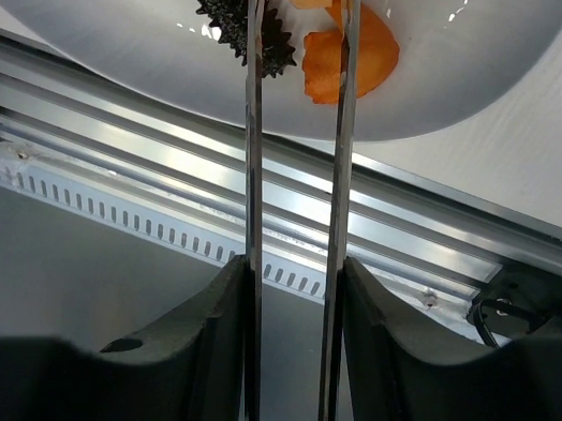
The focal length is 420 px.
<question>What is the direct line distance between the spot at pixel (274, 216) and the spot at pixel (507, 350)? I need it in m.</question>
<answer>0.289 meters</answer>
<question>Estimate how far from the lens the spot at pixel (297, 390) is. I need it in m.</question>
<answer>0.477 meters</answer>
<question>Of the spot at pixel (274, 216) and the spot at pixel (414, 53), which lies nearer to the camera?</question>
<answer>The spot at pixel (414, 53)</answer>
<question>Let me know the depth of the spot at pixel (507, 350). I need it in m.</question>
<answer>0.037 meters</answer>
